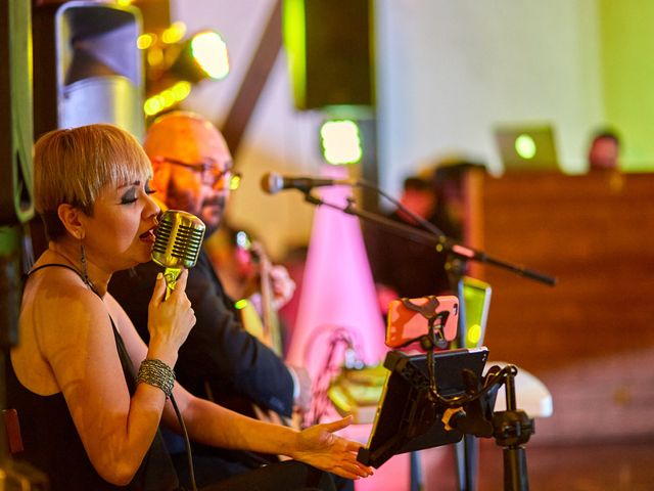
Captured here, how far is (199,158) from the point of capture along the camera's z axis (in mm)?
2604

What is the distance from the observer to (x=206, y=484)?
1.99 m

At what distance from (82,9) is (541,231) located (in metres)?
2.96

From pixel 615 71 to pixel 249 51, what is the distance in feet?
9.83

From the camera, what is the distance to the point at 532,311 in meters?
4.86

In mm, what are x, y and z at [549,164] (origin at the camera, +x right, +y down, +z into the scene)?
(1185, -433, 4883)

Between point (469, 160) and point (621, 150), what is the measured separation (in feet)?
4.24

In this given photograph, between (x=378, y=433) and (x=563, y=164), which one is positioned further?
(x=563, y=164)

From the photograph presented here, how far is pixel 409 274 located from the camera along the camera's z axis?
507 cm

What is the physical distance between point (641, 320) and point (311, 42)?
7.60 feet

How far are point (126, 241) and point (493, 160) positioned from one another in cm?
594

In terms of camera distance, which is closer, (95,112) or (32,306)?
(32,306)

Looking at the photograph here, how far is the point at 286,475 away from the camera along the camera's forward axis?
5.94 feet

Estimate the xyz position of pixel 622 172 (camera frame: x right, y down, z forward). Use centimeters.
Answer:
(160, -40, 496)

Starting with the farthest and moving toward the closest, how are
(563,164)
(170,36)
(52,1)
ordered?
(563,164), (170,36), (52,1)

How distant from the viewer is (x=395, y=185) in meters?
7.16

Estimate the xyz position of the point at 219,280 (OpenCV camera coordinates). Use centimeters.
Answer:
(-30, 10, 258)

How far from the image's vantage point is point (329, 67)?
195 inches

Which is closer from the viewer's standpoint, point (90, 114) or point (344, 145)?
point (90, 114)

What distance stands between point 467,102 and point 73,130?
599cm

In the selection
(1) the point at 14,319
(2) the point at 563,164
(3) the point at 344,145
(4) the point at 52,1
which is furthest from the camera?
(2) the point at 563,164

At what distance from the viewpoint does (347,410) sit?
2.46 meters

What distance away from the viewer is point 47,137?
1782 millimetres
